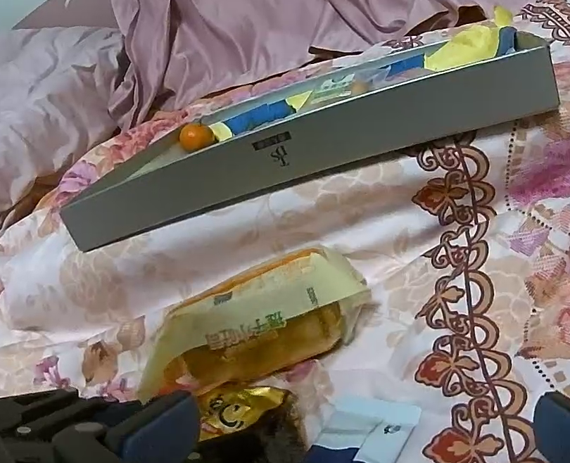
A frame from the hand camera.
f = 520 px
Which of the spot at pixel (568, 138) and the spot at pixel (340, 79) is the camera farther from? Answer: The spot at pixel (340, 79) is farther.
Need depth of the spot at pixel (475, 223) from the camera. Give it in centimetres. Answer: Roughly 30.1 cm from the viewpoint.
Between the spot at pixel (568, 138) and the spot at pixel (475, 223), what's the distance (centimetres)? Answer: Roughly 7.8 cm in a straight line.
